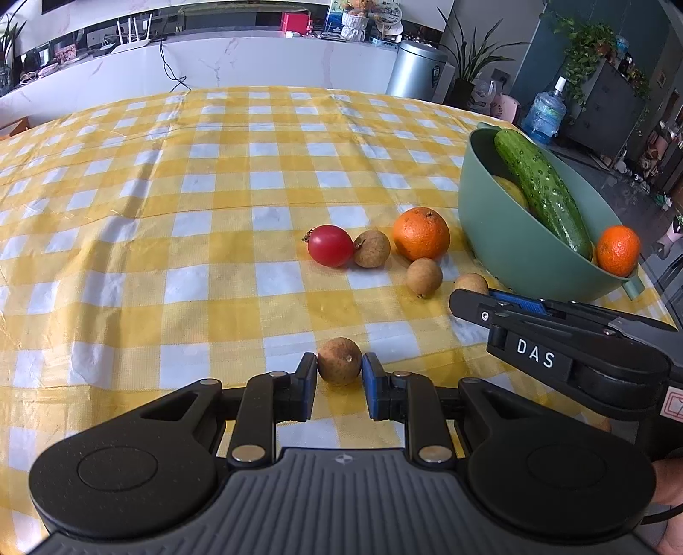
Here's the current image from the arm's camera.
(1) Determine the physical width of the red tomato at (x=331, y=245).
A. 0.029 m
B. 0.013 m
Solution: A.
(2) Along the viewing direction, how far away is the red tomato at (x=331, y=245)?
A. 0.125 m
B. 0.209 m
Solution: B.
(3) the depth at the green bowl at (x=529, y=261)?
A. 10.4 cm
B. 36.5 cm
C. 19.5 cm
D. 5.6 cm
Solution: C.
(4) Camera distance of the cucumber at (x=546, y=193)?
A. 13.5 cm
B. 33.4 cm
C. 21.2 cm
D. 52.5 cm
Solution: C.
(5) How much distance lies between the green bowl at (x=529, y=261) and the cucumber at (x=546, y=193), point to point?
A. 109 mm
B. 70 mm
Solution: B.
